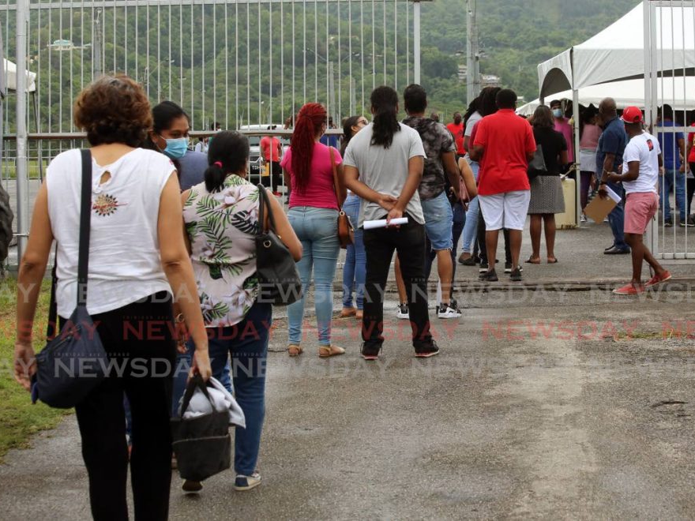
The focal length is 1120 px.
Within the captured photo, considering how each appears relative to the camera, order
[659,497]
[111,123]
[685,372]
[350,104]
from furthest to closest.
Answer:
1. [350,104]
2. [685,372]
3. [659,497]
4. [111,123]

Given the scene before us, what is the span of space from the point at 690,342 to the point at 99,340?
556cm

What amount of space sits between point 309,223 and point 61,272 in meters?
4.14

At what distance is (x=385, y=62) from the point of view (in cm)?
1152

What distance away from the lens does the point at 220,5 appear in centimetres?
1188

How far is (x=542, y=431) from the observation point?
19.4ft

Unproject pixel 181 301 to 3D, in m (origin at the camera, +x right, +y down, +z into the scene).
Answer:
(-0.59, 0.15, 3.96)

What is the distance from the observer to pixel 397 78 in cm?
1165

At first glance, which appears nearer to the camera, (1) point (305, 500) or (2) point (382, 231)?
(1) point (305, 500)

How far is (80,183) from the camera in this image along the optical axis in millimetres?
3858

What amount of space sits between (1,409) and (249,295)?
242 centimetres

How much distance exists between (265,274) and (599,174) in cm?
1037

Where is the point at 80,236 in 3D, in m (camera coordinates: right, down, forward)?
(-0.91, -0.08, 3.83)

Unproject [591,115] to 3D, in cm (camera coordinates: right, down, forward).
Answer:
(402, -239, 1849)

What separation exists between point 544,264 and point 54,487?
8.67 m

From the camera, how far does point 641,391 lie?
6.73 metres

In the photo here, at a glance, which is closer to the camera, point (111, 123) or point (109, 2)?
point (111, 123)

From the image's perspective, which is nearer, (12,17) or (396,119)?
(396,119)

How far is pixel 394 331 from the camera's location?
29.8 feet

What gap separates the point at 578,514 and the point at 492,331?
437cm

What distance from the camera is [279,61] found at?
1165 cm

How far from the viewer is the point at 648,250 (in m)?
10.7

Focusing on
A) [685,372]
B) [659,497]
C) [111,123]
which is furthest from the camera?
[685,372]
